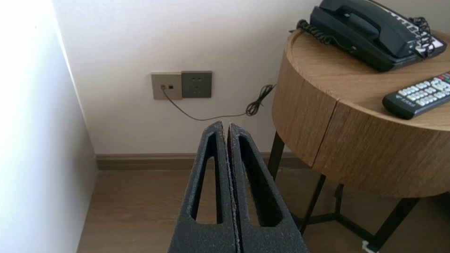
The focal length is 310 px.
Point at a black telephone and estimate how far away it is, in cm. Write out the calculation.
Position in the image: (391, 41)
Endpoints: (311, 12), (435, 56)
Size in pixels = √((435 − 311)² + (56 − 12)²) = 132 px
Actual size ≈ 24.2 cm
Distance from the camera = focal length × actual size / size in pixels = 310 × 24.2 / 132 = 56.8 cm
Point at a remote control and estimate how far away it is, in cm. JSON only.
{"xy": [408, 102], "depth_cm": 44.3}
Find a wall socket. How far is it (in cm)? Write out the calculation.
Position in the image: (165, 80)
Endpoints: (152, 86), (181, 85)
Size in pixels = √((181 − 152)² + (86 − 85)²) = 29 px
Actual size ≈ 8.9 cm
Distance from the camera = focal length × actual size / size in pixels = 310 × 8.9 / 29 = 95.1 cm
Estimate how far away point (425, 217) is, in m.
0.985
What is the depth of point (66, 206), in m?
0.860
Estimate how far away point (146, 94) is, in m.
0.950
